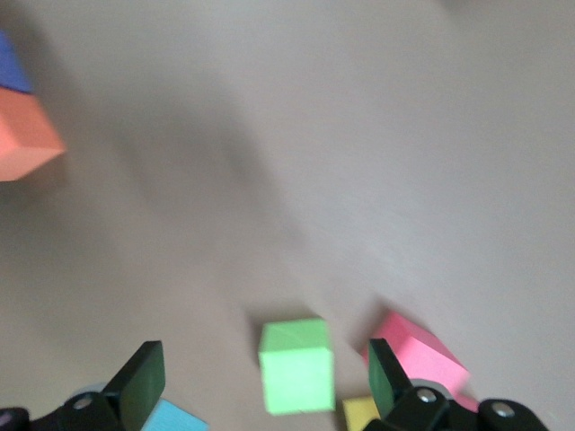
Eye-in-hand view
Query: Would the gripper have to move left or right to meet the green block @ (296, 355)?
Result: right
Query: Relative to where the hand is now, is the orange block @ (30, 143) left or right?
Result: left
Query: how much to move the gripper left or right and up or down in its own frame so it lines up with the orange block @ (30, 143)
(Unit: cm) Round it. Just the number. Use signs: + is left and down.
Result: 21, -11
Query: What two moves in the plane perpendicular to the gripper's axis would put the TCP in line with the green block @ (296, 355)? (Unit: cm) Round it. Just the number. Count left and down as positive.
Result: -2, 8
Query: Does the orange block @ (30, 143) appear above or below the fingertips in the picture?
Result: above
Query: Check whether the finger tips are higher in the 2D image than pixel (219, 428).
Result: yes
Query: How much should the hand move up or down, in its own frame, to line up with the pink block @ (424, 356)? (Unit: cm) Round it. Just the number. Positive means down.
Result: 8
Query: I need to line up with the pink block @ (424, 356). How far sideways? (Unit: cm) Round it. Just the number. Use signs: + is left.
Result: -13
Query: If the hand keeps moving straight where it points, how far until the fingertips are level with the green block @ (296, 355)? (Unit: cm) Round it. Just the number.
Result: 13
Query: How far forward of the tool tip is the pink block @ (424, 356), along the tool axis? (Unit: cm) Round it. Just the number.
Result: 13
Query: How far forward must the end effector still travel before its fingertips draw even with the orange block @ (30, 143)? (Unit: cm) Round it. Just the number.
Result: 15
